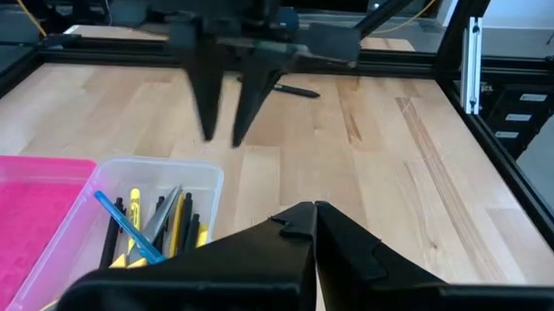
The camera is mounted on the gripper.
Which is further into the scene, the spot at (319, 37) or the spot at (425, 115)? the spot at (425, 115)
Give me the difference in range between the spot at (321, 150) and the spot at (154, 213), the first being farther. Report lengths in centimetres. 10.1 cm
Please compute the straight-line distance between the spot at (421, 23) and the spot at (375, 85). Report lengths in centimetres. 289.7 cm
